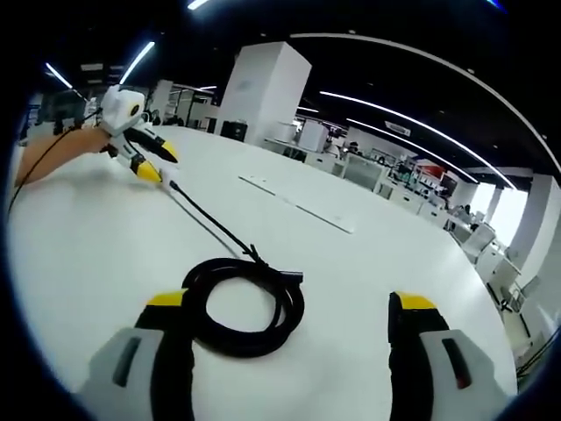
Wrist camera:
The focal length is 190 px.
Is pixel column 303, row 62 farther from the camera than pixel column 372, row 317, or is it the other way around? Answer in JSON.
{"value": "pixel column 303, row 62"}
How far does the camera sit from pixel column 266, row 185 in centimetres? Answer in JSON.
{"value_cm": 43.4}
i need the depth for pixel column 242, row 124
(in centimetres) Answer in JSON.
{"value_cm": 264.5}
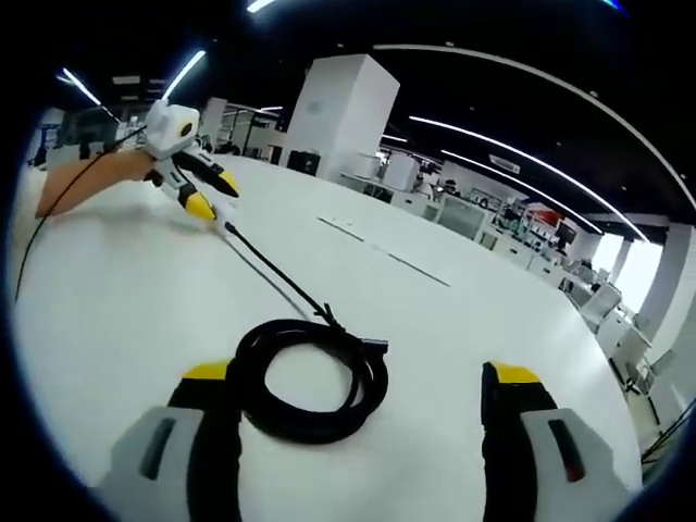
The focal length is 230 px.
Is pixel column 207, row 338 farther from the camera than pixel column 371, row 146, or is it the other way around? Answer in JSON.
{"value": "pixel column 371, row 146"}
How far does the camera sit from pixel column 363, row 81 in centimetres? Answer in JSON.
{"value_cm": 241.1}
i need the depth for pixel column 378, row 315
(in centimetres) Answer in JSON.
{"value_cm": 22.8}
